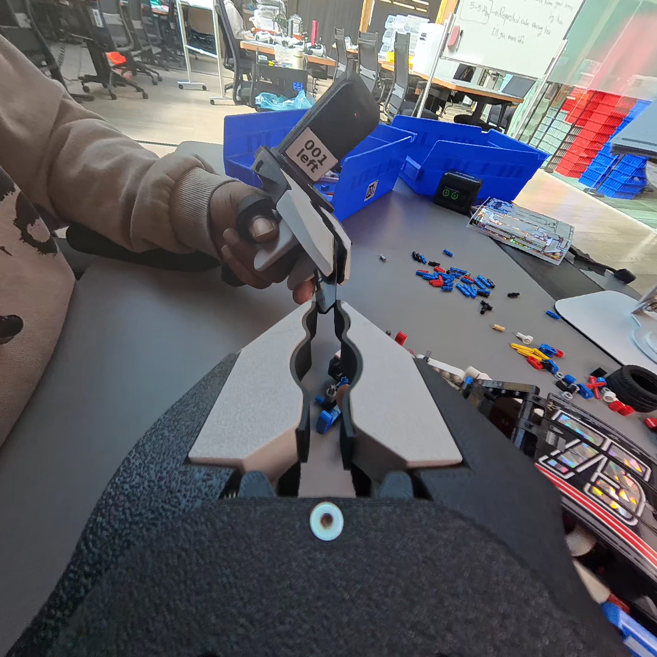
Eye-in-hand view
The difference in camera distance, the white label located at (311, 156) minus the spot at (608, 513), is 0.119 metres.
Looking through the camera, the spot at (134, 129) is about 2.688 metres away.
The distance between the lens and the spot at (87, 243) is 0.303 metres.
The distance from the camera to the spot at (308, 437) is 0.078 metres.
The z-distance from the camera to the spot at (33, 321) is 0.207 metres.
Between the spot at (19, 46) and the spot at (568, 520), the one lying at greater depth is the spot at (19, 46).
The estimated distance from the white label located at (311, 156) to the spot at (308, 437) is 0.252 metres.
